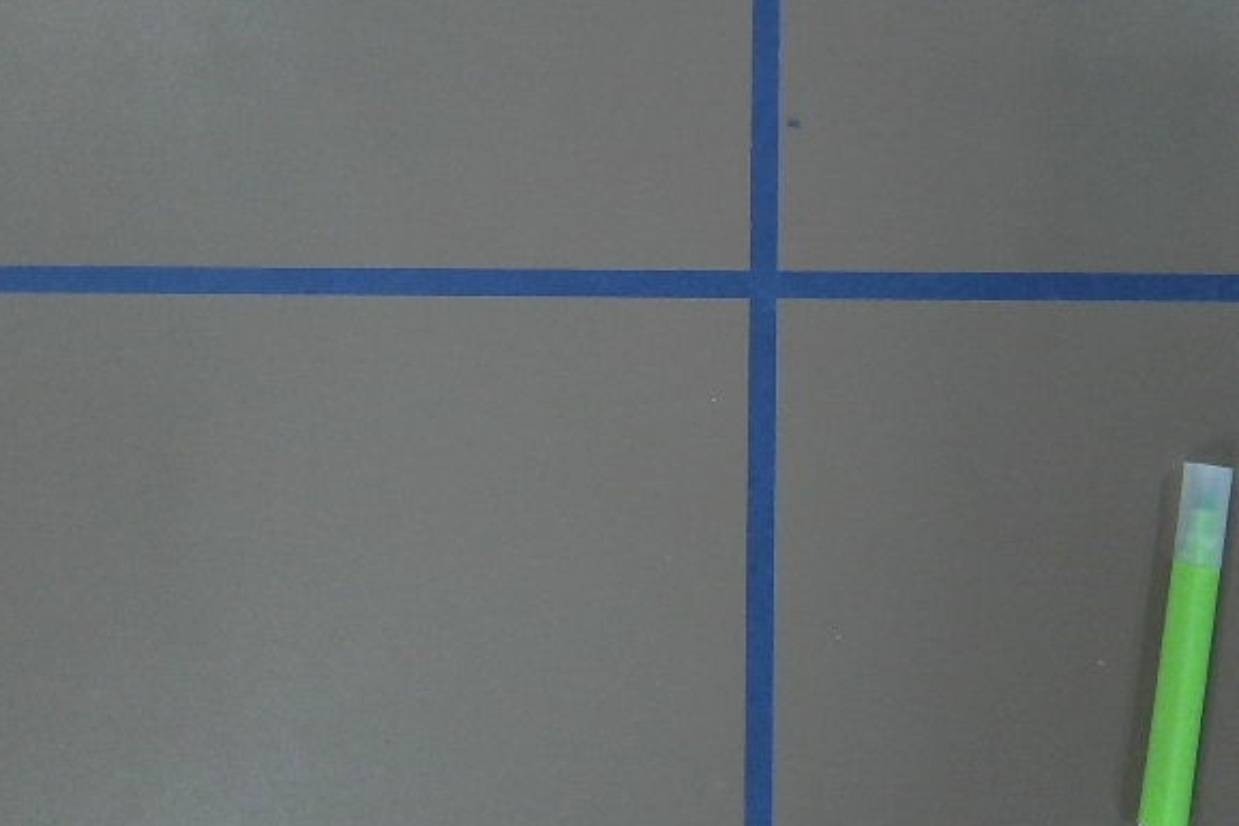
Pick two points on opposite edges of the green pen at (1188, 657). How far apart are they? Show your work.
Physical size ≈ 1.7 cm
Opposite edges: (1159, 654), (1210, 660)
Apparent size = sqrt((1210 - 1159)^2 + (660 - 654)^2) = 51 px
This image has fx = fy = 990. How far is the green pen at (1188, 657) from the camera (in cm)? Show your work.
Distance = focal length * physical size / apparent size = 990 * 1.7 / 51 = 33.0 cm
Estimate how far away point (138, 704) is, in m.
0.37
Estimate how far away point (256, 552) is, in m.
0.37
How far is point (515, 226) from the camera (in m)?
0.37
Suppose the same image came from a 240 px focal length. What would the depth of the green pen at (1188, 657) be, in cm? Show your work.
Distance = focal length * physical size / apparent size = 240 * 1.7 / 51 = 8.0 cm
